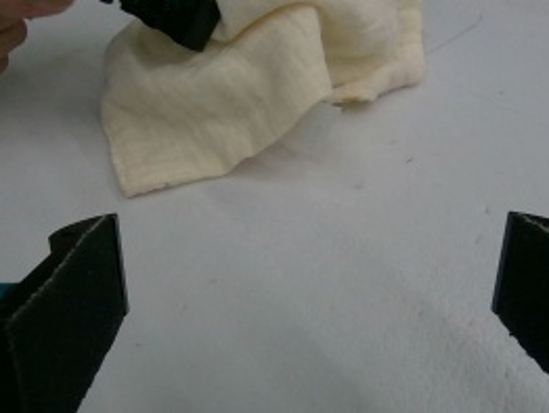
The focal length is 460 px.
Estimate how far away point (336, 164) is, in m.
0.216
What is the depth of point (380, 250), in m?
0.181
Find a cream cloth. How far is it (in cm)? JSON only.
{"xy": [315, 42], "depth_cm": 19.6}
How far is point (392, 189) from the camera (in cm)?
20.4
